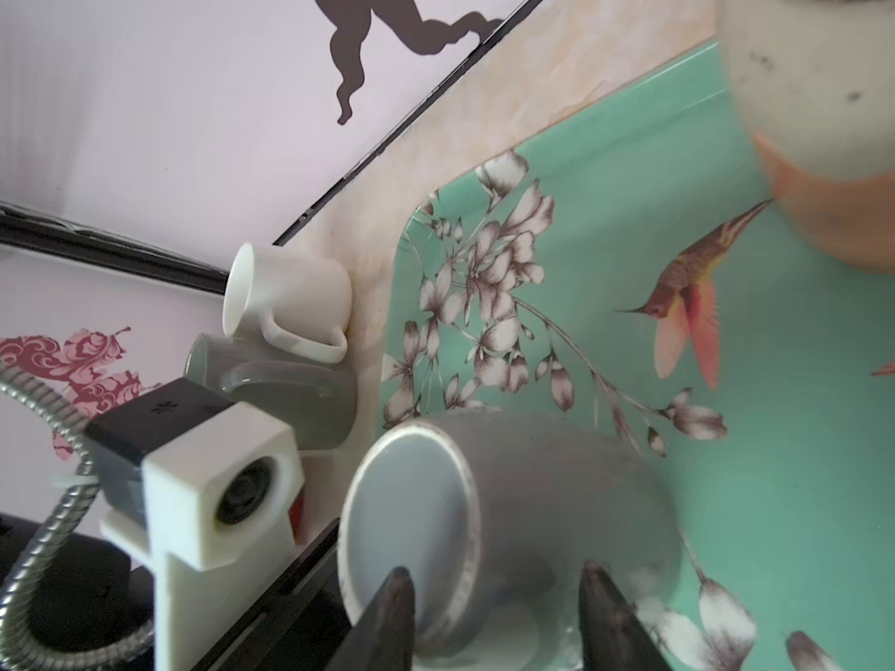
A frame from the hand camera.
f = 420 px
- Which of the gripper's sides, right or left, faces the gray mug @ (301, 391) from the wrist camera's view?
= left
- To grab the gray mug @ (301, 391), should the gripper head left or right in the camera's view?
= left
